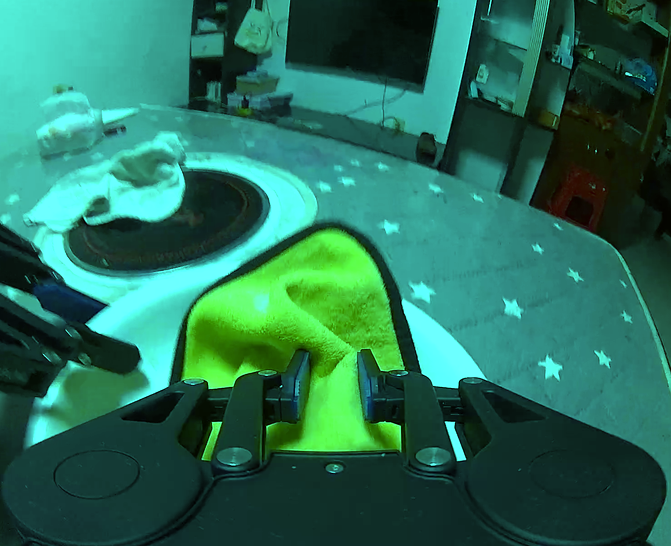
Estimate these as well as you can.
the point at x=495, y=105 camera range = 152.0 centimeters.
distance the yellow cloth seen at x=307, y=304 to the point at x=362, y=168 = 35.7 centimeters.
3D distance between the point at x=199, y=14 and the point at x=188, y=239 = 258.3 centimeters.
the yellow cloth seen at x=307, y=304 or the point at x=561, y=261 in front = The yellow cloth seen at x=307, y=304.
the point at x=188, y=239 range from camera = 29.2 centimeters.
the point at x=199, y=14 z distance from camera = 182.4 centimeters.
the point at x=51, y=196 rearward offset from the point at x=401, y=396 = 21.7 centimeters.
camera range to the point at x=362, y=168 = 46.8 centimeters.
